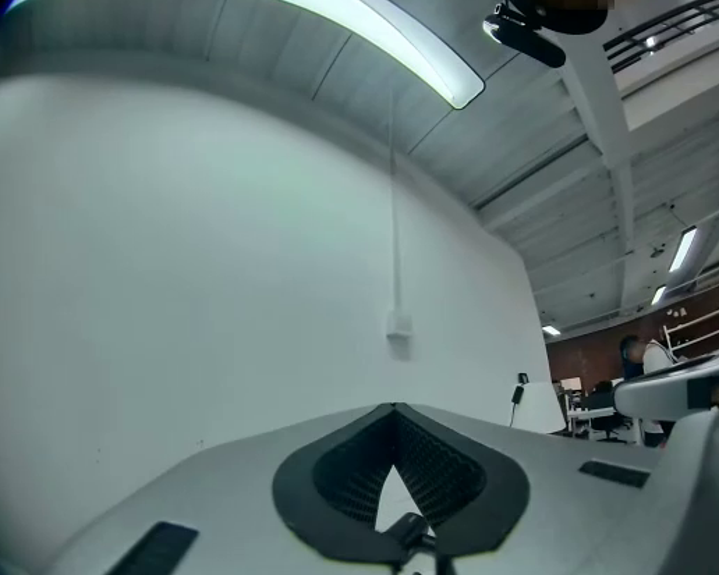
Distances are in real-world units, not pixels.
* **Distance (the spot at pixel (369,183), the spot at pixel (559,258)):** 2.6 m.
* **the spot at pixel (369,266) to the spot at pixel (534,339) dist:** 1.7 m.
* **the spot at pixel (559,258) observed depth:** 2.0 m.
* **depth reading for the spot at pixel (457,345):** 0.8 m.
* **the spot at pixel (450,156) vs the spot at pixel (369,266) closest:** The spot at pixel (369,266).
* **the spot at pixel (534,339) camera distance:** 1.4 m.
